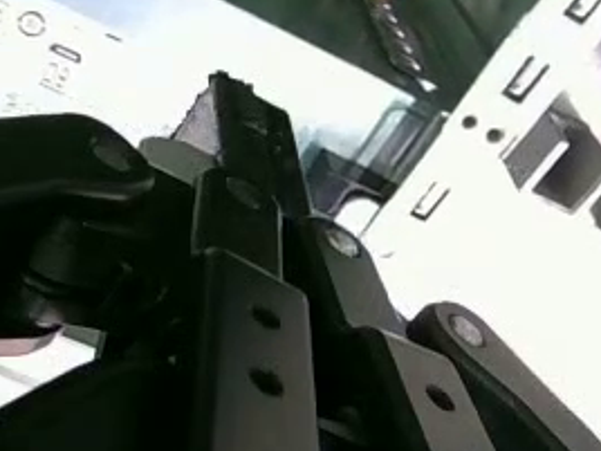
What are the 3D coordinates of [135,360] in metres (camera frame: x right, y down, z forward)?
(-0.017, 0.014, 0.092)

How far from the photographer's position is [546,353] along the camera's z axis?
0.492m

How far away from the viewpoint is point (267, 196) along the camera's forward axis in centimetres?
13.5

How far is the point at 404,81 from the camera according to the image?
0.757 ft

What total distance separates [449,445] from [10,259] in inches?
2.18

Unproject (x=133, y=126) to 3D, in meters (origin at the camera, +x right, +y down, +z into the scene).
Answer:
(-0.043, -0.025, 0.223)

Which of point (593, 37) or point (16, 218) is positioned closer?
point (16, 218)

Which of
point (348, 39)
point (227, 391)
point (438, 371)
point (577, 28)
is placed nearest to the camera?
point (227, 391)

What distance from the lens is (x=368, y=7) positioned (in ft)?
0.889

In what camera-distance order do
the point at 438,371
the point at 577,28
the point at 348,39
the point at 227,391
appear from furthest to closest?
the point at 348,39
the point at 577,28
the point at 438,371
the point at 227,391

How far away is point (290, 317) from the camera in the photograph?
3.94 inches

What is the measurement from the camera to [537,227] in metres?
0.445

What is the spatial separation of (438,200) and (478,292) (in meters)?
0.248

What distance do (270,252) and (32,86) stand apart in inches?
4.80

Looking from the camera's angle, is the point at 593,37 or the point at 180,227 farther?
the point at 593,37

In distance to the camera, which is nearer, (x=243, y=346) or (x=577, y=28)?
(x=243, y=346)

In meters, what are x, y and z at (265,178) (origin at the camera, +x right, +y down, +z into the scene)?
(-0.006, -0.007, 0.141)

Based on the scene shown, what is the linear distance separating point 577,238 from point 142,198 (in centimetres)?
36.6

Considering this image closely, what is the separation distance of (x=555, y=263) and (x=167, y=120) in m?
0.288

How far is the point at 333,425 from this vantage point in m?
0.100

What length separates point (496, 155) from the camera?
0.221 metres

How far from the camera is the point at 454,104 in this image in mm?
233
